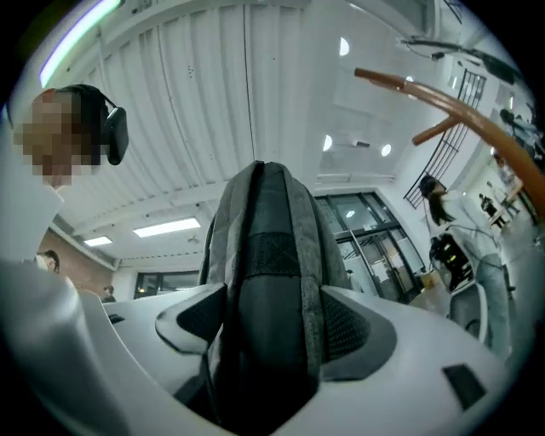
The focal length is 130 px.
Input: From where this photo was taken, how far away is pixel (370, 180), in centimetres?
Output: 455.0 cm
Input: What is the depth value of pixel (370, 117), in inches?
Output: 107.3 in
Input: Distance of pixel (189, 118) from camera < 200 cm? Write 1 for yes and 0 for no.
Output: 1
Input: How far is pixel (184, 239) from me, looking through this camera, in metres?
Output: 2.410 m
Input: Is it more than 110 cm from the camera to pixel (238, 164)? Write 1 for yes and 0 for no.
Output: 1
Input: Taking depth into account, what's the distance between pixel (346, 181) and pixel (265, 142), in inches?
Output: 175.3 in
